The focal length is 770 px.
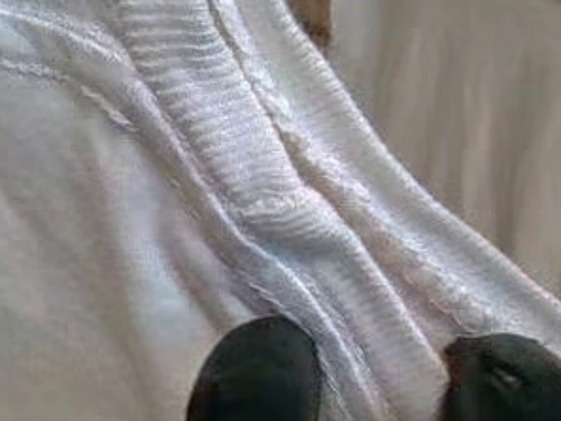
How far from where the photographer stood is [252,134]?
0.353 feet

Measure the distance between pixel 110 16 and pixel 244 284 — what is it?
40mm

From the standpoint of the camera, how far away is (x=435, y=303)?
0.351 ft

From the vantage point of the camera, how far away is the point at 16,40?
12.8cm

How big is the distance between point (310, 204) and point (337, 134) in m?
0.011

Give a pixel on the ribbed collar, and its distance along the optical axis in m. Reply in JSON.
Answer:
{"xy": [197, 93], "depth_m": 0.107}

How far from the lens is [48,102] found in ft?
0.434

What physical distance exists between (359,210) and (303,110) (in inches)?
0.65

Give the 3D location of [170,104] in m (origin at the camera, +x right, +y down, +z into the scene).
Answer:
(-0.015, -0.014, 0.107)

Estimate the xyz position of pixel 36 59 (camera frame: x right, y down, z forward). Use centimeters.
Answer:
(-3.8, -2.3, 12.6)

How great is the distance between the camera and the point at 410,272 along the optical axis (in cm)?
10.7

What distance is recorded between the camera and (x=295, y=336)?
9.9 centimetres

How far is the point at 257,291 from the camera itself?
0.109 metres

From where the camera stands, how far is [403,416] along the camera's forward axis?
4.01 inches

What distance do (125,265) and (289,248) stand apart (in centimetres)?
2.9
